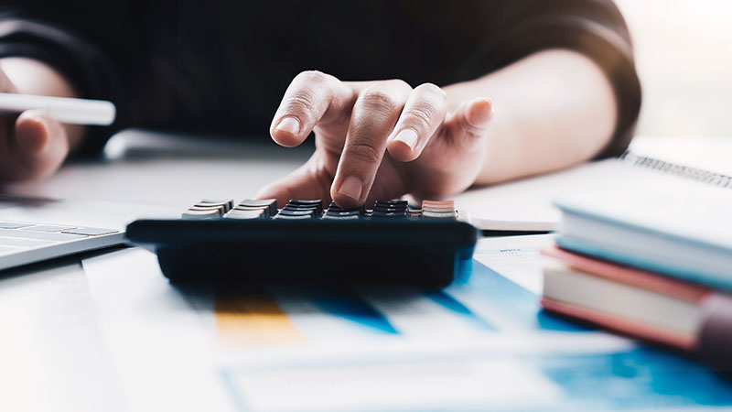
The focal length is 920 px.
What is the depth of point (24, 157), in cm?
64.5
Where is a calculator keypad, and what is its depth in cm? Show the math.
Location: (318, 212)
Edge pixels: (184, 212), (456, 212)
Apparent span = 456 - 184 = 272 px
True span ≈ 12.6 cm
Depth = focal length * true span / apparent span = 920 * 12.6 / 272 = 42.6 cm
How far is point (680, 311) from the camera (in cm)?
33.0
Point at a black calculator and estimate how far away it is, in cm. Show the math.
Location: (313, 243)
Edge pixels: (126, 235), (475, 243)
Apparent span = sqrt((475 - 126)^2 + (243 - 235)^2) = 349 px
True span ≈ 14.6 cm
Depth = focal length * true span / apparent span = 920 * 14.6 / 349 = 38.5 cm
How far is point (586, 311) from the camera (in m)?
0.355
